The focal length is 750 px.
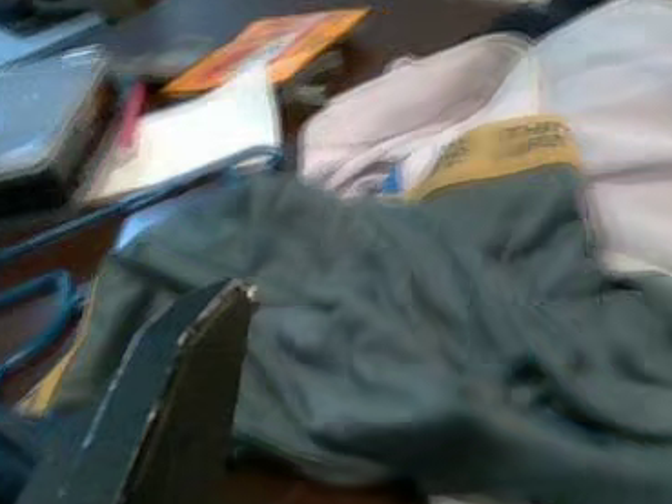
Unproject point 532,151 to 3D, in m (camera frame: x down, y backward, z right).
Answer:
(-0.038, -0.273, 0.074)

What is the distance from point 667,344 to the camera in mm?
226

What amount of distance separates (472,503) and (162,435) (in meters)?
0.180

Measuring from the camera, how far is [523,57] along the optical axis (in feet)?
1.227

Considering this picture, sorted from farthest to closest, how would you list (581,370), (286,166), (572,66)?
(286,166), (572,66), (581,370)

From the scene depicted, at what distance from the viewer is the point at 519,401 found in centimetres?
22.7

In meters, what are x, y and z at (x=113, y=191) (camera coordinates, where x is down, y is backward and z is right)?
(-0.039, -0.487, -0.139)

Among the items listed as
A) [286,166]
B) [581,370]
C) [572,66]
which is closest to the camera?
[581,370]

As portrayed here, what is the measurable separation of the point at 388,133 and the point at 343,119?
26 millimetres

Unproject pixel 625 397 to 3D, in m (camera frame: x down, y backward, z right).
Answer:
(0.043, -0.216, 0.086)

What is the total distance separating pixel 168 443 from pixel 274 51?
0.515 metres

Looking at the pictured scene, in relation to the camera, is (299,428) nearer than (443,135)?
Yes

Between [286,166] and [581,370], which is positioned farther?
[286,166]

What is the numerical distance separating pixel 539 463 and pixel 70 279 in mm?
294

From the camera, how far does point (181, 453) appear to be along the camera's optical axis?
8.4 centimetres

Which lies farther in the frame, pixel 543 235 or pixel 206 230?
pixel 206 230

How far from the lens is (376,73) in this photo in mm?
534

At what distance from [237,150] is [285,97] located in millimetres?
68

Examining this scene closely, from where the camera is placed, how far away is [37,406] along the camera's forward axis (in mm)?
325

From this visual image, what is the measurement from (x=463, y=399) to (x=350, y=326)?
5.9cm

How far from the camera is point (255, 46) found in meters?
0.597

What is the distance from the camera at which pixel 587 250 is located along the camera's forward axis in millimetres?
250

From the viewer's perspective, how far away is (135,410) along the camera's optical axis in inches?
3.09
